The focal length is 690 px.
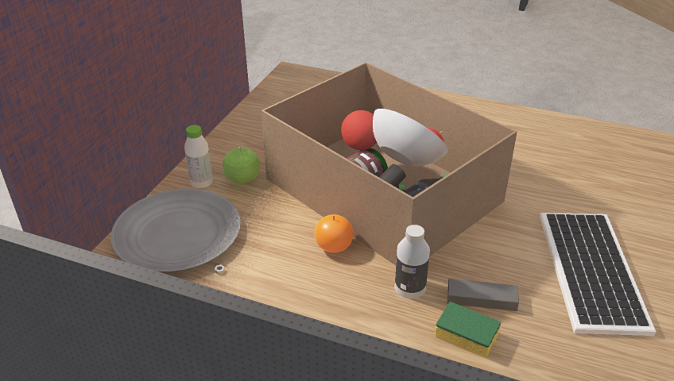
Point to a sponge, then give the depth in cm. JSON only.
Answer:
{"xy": [467, 329], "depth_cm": 110.9}

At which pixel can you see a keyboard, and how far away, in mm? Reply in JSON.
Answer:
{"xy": [594, 275], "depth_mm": 1225}

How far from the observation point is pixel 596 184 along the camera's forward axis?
1463 millimetres

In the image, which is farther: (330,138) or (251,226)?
(330,138)

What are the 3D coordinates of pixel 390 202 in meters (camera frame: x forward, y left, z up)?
(1.198, -0.093, -0.021)

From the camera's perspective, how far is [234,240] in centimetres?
129.5

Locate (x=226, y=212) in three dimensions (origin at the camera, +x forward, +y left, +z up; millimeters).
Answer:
(1370, 219, -43)

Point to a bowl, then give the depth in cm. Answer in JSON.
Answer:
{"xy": [406, 139], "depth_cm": 128.6}

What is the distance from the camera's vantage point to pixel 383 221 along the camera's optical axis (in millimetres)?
1237

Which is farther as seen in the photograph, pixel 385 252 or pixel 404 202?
pixel 385 252

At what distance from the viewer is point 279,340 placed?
0.71 metres

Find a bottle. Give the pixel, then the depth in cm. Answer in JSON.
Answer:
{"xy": [198, 158], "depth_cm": 141.2}

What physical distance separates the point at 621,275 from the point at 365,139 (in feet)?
1.77

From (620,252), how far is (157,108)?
1042 mm

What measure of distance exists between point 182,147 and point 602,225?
101.1cm

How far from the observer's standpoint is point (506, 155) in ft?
4.36

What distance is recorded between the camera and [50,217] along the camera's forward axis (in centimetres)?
134.8

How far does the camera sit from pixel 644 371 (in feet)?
3.54

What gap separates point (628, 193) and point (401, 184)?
0.49 metres

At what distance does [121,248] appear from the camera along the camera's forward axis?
128.2 cm
